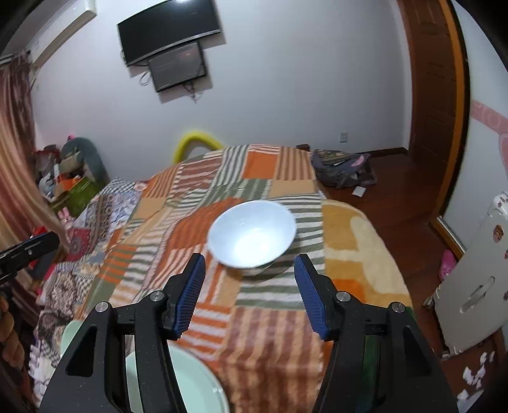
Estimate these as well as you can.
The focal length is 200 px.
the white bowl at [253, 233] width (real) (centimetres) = 14.7
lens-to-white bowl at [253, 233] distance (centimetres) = 36.7
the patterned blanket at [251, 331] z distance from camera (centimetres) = 22.6
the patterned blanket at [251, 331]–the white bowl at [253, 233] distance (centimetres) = 18.4
